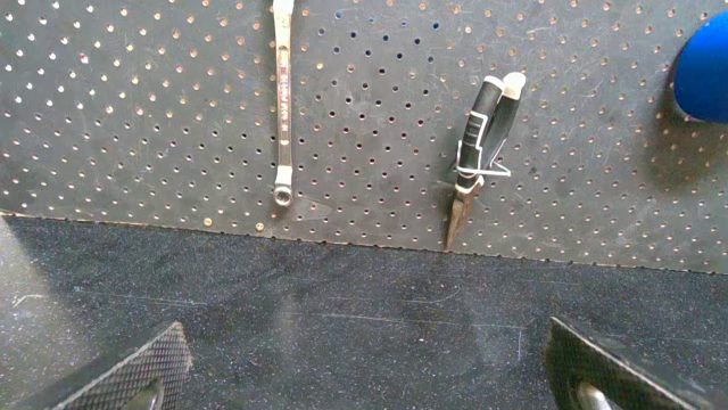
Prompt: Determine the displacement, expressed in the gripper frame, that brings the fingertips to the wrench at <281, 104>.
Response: left: 0.072 m; up: 0.013 m; forward: 0.248 m

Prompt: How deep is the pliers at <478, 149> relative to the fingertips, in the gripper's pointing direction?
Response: 0.227 m

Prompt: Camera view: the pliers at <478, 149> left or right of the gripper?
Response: right

